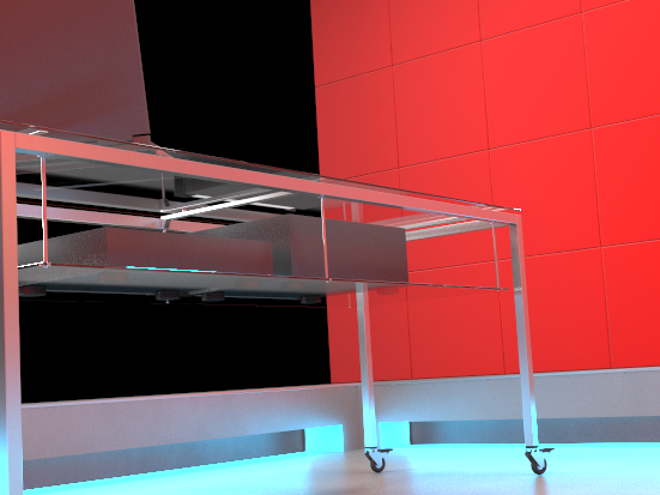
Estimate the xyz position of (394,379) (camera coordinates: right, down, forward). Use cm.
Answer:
(31, 62, 499)

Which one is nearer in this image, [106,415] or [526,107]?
[106,415]

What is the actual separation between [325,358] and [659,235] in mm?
1788

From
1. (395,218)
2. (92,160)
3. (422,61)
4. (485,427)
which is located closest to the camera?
(92,160)

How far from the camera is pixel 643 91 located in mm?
4275

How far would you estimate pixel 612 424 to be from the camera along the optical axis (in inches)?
143

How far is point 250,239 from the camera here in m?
2.39

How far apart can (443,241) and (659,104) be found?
3.78ft

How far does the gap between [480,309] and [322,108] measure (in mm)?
1382

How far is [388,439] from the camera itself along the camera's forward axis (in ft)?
13.4

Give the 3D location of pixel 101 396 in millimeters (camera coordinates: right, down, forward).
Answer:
(-894, 581, 4171)

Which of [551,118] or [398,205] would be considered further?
[551,118]

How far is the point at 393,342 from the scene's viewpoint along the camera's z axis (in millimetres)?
5010

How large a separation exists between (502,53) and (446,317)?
1.21 m

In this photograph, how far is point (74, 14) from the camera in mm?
1865

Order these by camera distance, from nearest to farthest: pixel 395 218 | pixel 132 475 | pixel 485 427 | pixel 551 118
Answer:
pixel 395 218 < pixel 132 475 < pixel 485 427 < pixel 551 118

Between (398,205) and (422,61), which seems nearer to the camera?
(398,205)

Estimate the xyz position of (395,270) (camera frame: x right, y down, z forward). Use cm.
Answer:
(16, 6, 259)

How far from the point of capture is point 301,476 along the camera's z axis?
3074 mm

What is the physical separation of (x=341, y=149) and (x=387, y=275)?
109 inches

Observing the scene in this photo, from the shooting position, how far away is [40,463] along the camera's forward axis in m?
3.23

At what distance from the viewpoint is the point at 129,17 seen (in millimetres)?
1851

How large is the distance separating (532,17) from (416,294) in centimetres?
235
